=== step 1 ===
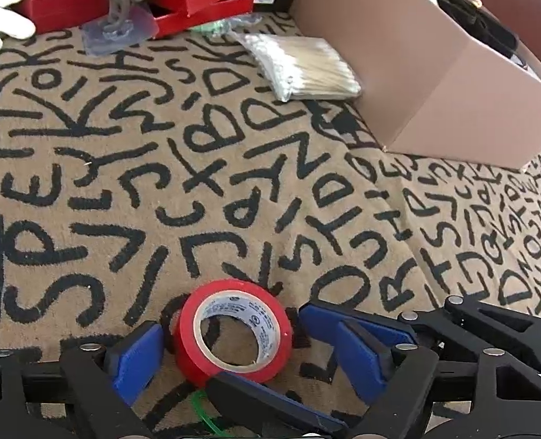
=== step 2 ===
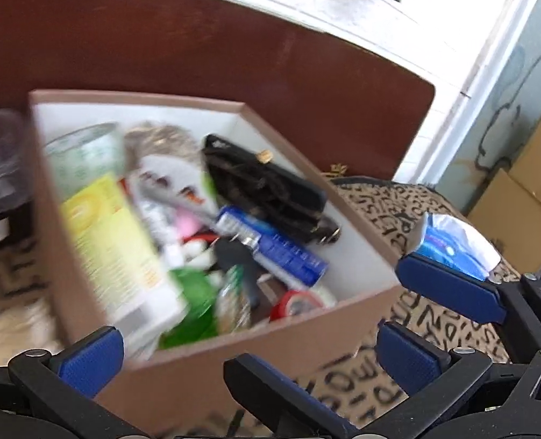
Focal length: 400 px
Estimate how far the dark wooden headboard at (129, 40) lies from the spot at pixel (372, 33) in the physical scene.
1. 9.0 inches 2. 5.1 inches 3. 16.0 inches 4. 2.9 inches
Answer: 3. 16.0 inches
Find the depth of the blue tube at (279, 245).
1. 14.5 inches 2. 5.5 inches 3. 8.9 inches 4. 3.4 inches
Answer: 1. 14.5 inches
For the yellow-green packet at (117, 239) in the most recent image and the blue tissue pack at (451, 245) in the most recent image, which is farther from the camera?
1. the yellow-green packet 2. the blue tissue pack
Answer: 2. the blue tissue pack
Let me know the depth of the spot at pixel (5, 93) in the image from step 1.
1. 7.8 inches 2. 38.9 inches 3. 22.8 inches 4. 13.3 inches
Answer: 1. 7.8 inches
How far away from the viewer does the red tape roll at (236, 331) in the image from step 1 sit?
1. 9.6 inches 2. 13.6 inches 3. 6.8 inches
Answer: 3. 6.8 inches
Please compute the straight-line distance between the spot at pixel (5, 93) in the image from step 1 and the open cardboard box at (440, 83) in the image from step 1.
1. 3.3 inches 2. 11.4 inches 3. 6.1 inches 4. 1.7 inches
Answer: 2. 11.4 inches
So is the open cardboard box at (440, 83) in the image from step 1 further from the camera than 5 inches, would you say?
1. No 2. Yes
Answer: 2. Yes
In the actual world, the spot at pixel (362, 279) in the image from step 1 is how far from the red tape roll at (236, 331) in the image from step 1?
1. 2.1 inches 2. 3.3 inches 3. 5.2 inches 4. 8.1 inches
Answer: 2. 3.3 inches
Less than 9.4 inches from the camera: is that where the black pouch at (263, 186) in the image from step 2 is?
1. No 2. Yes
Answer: 1. No
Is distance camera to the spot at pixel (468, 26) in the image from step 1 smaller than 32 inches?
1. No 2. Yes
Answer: 2. Yes
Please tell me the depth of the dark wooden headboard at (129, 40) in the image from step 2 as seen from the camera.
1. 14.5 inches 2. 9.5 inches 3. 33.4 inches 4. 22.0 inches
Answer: 1. 14.5 inches
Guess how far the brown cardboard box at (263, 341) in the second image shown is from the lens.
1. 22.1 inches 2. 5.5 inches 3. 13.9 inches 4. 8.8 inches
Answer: 4. 8.8 inches
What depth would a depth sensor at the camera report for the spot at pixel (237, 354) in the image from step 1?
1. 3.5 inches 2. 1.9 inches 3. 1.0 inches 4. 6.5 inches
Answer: 4. 6.5 inches
